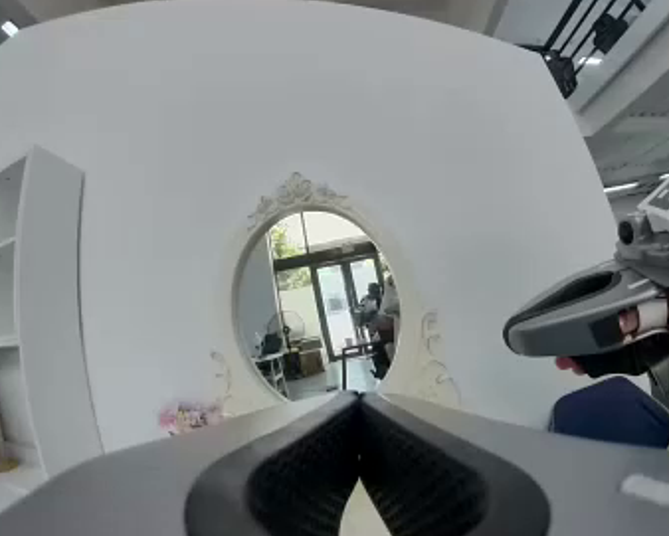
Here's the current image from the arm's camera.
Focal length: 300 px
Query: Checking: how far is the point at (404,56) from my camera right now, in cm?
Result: 86 centimeters
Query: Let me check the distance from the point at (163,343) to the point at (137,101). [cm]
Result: 90 centimeters
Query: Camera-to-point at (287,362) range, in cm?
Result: 82 centimeters
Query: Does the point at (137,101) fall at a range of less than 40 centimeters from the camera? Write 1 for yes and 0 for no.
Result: 0
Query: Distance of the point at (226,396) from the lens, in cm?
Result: 77 centimeters
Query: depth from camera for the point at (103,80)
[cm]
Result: 100 centimeters
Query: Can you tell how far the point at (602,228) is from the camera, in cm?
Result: 75 centimeters
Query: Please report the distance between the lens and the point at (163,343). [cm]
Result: 82 centimeters
